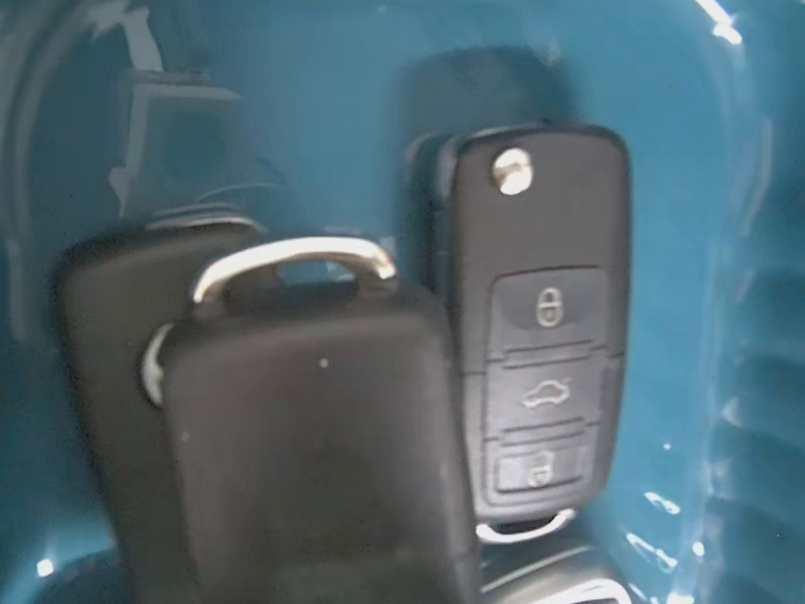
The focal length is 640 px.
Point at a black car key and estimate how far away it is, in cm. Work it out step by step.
Position in the image: (534, 237)
Endpoints: (532, 127), (532, 519)
Apparent span = 519 - 127 = 392 px
Real span ~ 6.1 cm
Distance from the camera = focal length * real span / apparent span = 640 * 6.1 / 392 = 10.0 cm
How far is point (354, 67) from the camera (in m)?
0.095
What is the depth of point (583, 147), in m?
0.095
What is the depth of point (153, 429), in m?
0.093
